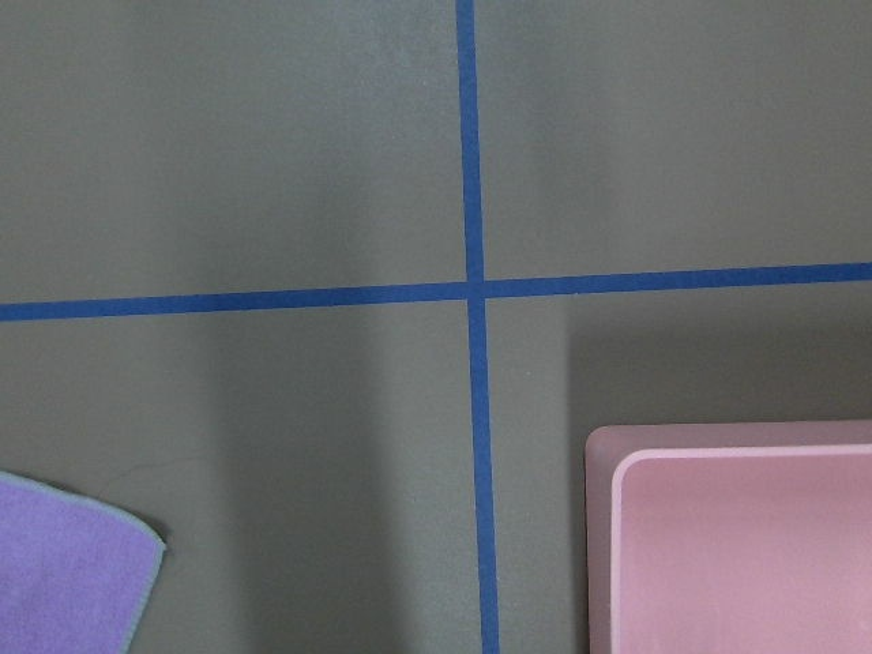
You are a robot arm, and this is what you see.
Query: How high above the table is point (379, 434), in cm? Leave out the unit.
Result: 0.0
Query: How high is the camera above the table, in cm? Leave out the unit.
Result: 36.0
